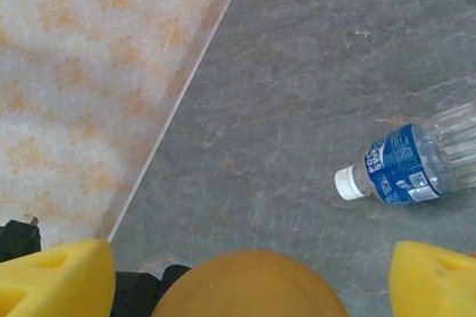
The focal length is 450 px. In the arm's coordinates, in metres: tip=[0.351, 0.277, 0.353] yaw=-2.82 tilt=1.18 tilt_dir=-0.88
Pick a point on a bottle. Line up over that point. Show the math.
Bottle: at (465, 148)
Where the gripper would land: (259, 263)
Error right in the image ≈ -0.014 m, ignoring height (the point only appears right of the landing spot because of the viewpoint)
Error up in the image ≈ 0.136 m
Image right, in the arm's axes = (cos(yaw), sin(yaw)) = (cos(-2.82), sin(-2.82)) = (-0.949, -0.316)
Image up, in the arm's axes = (-sin(yaw), cos(yaw)) = (0.316, -0.949)
Move = error right * image right + error up * image up = -0.014 * (-0.949, -0.316) + 0.136 * (0.316, -0.949) = (0.056, -0.125) m
Goal = tip + move = (0.351, 0.277) + (0.056, -0.125) = (0.407, 0.152) m
Distance to move = sqrt(0.056^2 + (-0.125)^2) = 0.137 m
Already lined up (within 0.02 m)? 0.137 >= 0.02, so no
